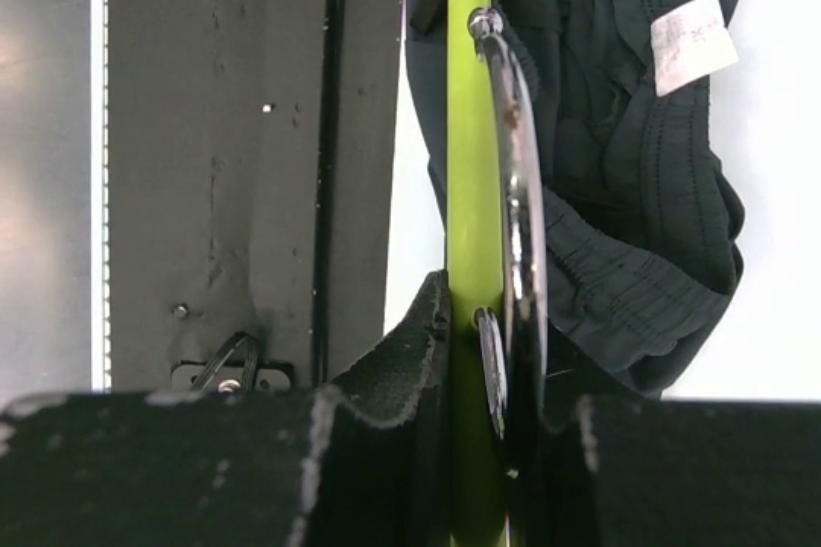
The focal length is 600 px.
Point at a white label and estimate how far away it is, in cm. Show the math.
Pixel: (694, 46)
Edge pixels: (671, 11), (701, 76)
Apparent size = sqrt((701 - 671)^2 + (76 - 11)^2) = 72 px
True size ≈ 3.6 cm
Depth = focal length * true size / apparent size = 600 * 3.6 / 72 = 30.0 cm
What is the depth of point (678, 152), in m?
0.318
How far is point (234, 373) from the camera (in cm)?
35.5
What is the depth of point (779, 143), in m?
0.364
